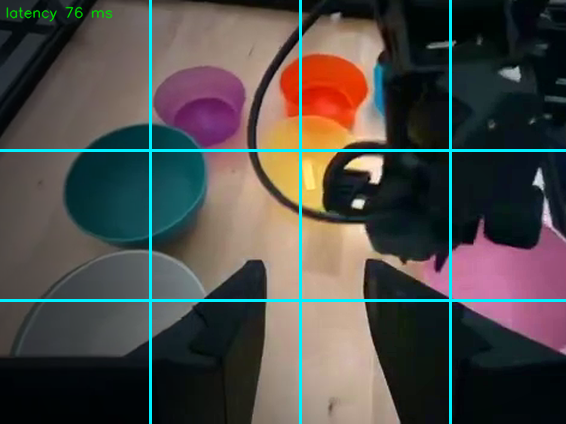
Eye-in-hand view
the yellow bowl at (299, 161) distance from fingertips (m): 0.395
